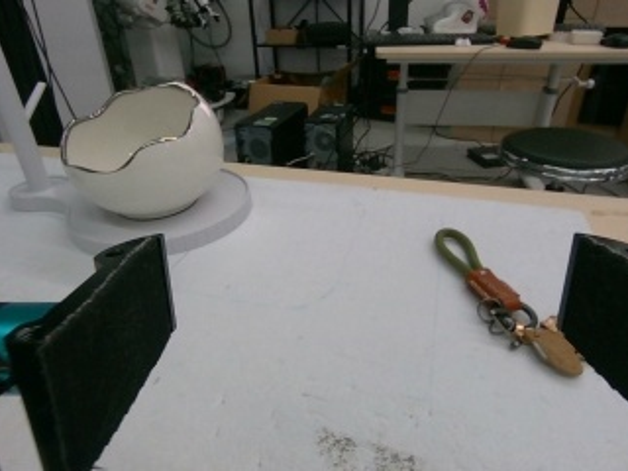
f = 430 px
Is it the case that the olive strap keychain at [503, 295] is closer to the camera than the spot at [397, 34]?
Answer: yes
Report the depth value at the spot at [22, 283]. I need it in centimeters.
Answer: The spot at [22, 283] sits about 32.5 centimeters away.
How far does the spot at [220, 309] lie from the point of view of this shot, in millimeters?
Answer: About 291 millimeters.
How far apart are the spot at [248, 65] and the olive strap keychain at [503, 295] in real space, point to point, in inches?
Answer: ~126.6 inches
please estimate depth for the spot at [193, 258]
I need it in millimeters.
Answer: 346 millimeters, roughly.
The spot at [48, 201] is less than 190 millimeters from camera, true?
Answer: no
